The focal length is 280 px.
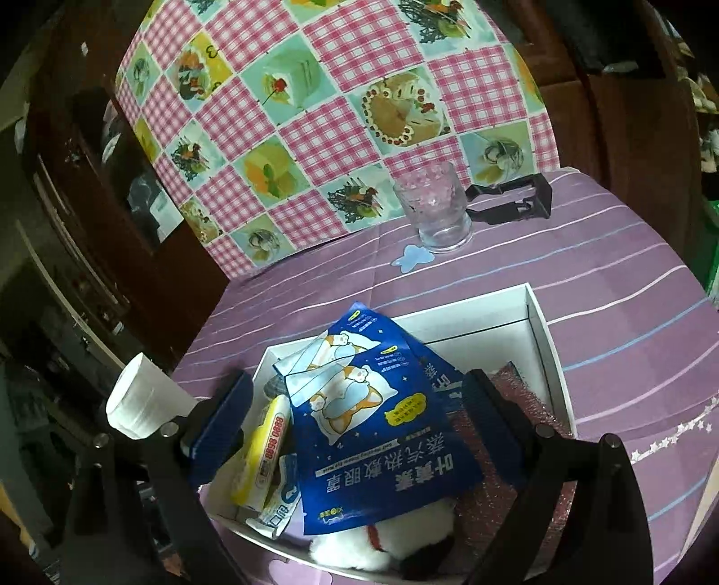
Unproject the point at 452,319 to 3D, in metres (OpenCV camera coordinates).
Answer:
(0.079, 0.018, 0.216)

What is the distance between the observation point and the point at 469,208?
35.2 cm

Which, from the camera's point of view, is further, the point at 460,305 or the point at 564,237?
the point at 564,237

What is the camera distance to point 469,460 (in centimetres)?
11.6

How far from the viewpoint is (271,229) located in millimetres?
540

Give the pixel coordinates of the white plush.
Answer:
[354, 544]

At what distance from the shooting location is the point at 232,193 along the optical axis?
0.482 meters

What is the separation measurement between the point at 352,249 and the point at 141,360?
36.1cm

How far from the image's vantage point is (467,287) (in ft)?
0.880

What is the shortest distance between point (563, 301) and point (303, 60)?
0.422 metres

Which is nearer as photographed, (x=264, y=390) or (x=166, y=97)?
(x=264, y=390)

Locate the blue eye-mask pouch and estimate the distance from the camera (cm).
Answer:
(372, 427), 15.1 cm

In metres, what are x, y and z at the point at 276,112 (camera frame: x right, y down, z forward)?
(-0.123, -0.283, 0.344)

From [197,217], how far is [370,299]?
0.461 meters

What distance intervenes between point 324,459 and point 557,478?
133mm

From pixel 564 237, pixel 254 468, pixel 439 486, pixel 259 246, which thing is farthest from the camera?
pixel 259 246

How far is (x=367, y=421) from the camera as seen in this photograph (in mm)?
155

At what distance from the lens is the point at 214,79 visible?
29.7 cm

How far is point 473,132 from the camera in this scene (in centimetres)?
33.3
